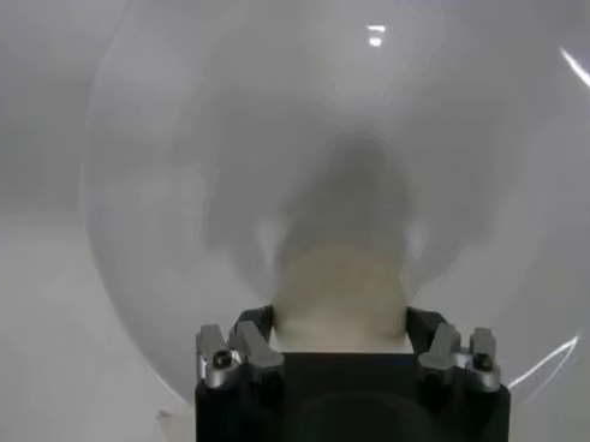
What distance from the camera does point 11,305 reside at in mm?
238

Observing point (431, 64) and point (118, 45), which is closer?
point (118, 45)

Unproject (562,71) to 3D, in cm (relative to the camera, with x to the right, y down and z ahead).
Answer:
(16.6, -9.3, 23.5)

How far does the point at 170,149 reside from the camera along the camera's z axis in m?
0.23

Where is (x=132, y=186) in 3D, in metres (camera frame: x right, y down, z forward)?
(-0.090, -0.019, 0.227)

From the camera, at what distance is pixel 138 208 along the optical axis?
229 millimetres

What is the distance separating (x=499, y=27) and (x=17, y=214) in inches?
12.00

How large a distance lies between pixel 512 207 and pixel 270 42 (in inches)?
7.07

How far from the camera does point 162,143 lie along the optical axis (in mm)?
229

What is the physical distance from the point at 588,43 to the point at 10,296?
0.38 m

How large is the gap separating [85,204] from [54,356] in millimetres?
94

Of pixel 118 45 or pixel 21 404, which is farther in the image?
pixel 21 404

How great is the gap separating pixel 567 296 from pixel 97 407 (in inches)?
11.88

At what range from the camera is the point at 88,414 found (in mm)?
241

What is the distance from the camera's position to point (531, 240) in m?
0.25

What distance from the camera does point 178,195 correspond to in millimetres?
234

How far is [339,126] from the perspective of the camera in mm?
240

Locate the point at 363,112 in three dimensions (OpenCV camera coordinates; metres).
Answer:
(0.042, -0.066, 0.240)

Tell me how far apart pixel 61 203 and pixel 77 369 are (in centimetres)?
9.8

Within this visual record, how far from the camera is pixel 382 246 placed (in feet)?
0.80
